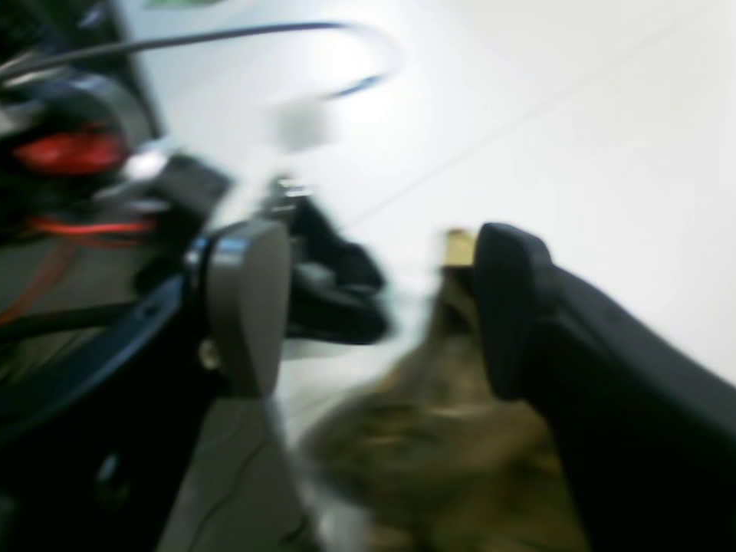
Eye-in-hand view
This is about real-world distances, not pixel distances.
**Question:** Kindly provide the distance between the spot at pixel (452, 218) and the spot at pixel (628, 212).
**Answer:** 12.1 cm

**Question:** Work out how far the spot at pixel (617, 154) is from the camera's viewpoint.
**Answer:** 31.0 cm

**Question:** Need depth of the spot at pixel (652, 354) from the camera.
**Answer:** 6.2 cm

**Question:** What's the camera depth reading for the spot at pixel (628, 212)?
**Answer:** 28.9 cm

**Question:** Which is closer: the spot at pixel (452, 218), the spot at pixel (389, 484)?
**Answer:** the spot at pixel (389, 484)

